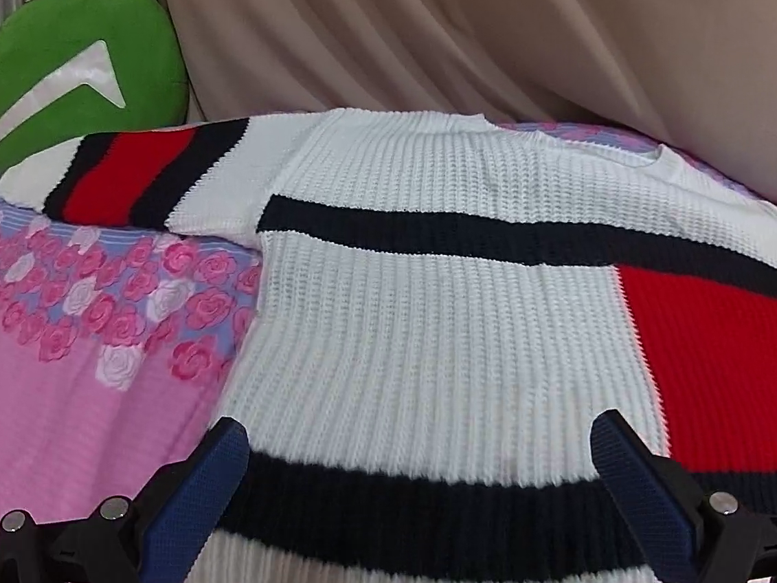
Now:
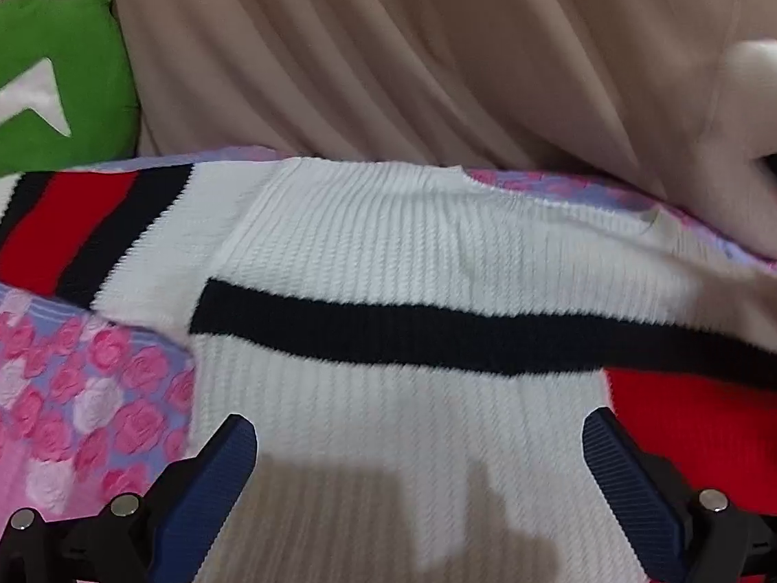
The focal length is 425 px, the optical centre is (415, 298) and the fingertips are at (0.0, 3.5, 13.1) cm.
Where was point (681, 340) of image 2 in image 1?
[687, 249]
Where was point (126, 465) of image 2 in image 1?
[196, 337]
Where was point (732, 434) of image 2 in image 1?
[740, 328]
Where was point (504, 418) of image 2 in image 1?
[527, 294]
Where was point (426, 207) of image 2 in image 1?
[454, 142]
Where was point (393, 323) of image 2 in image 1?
[430, 225]
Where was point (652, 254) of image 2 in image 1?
[657, 182]
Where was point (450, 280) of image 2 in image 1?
[477, 195]
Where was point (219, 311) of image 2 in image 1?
[282, 217]
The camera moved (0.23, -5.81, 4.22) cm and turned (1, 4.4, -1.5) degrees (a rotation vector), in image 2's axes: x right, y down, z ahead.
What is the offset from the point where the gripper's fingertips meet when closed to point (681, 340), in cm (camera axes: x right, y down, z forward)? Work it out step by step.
In image 1: (687, 249)
Lens distortion: too large to triangulate
Depth by eye: about 26.0 cm
Right of the camera: about 19.0 cm
Down from the camera: about 3.0 cm
Offset = (right, down, depth) - fingertips = (19.0, 3.0, 26.0) - (0.0, 3.5, 13.1) = (19.0, -0.5, 12.9) cm
Between the fingers? no
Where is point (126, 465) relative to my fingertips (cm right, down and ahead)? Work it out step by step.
In image 1: (196, 337)
Lens distortion: too large to triangulate
Depth by eye: about 15.5 cm
Right of the camera: about -13.7 cm
Down from the camera: about 7.9 cm
Offset = (right, down, depth) - fingertips = (-13.7, 7.9, 15.5) - (0.0, 3.5, 13.1) = (-13.7, 4.4, 2.4) cm
Between the fingers? no
